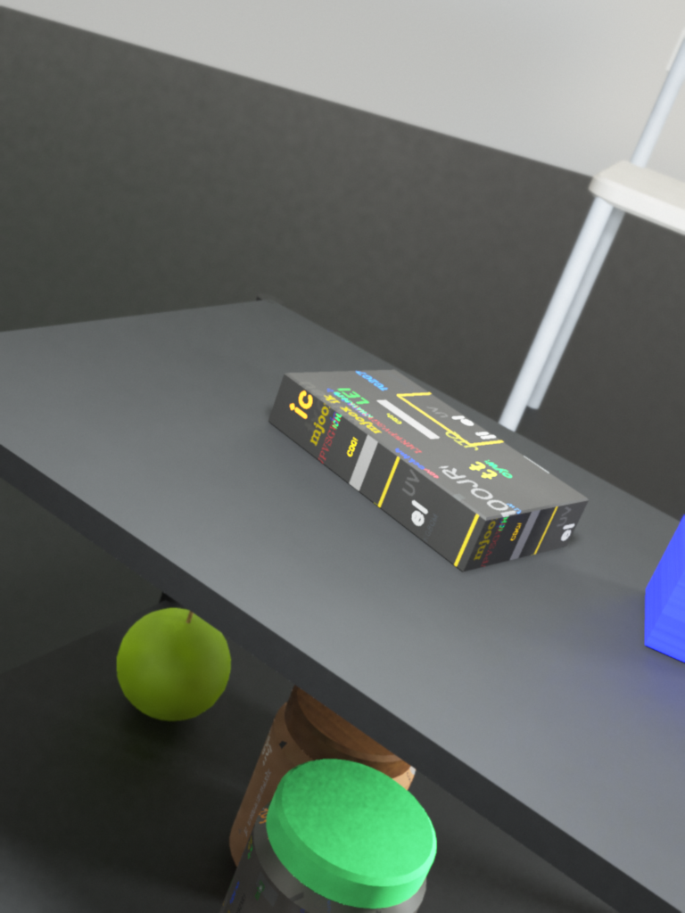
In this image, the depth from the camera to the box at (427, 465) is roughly 17.9 inches.
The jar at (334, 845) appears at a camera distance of 16.3 inches.
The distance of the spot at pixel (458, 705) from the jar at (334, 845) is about 3.7 inches.
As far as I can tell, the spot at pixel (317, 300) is 88.9 inches from the camera.
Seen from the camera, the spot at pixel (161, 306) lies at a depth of 75.7 inches.
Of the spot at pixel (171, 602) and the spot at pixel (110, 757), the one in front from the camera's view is the spot at pixel (110, 757).
